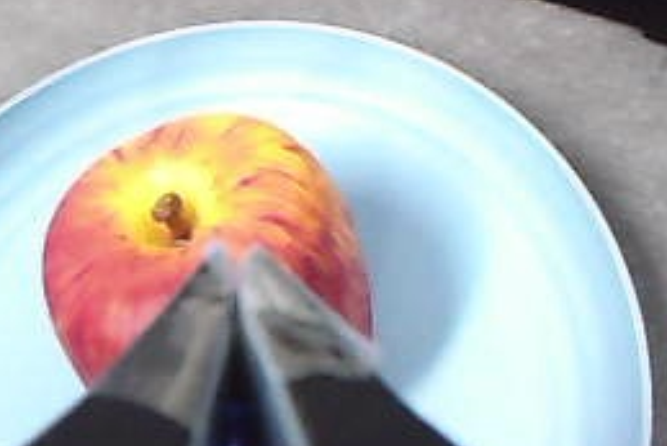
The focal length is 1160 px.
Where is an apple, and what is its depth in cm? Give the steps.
Pixel: (202, 181)
Opposite edges: (45, 266), (350, 212)
Apparent size = √((350 − 45)² + (266 − 212)²) = 310 px
True size ≈ 6.6 cm
Distance from the camera = focal length × true size / apparent size = 1160 × 6.6 / 310 = 24.7 cm
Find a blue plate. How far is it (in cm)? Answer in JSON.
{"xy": [511, 336], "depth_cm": 27.7}
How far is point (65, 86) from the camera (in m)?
0.329
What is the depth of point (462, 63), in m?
0.333
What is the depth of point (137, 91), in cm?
33.2
